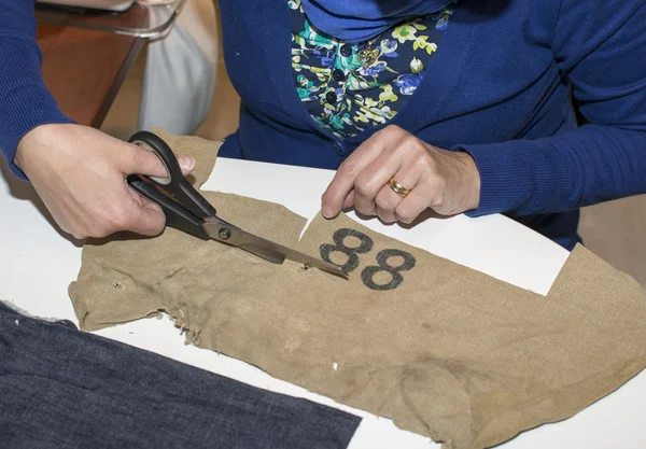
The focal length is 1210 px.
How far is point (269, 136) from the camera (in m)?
1.137
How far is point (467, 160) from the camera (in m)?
0.979
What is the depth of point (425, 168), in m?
0.939
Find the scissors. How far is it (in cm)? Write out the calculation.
Location: (201, 211)
Endpoints: (130, 142), (346, 278)
Size in pixels = sqrt((346 - 130)^2 + (278 - 142)^2) = 255 px
Real size: about 19.3 cm
Distance = focal length * real size / size in pixels = 1210 * 19.3 / 255 = 91.6 cm
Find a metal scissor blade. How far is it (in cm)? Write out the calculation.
Location: (265, 247)
Endpoints: (204, 225), (348, 278)
Size in pixels = sqrt((348 - 204)^2 + (278 - 225)^2) = 153 px
Real size: about 11.6 cm
Distance = focal length * real size / size in pixels = 1210 * 11.6 / 153 = 91.7 cm
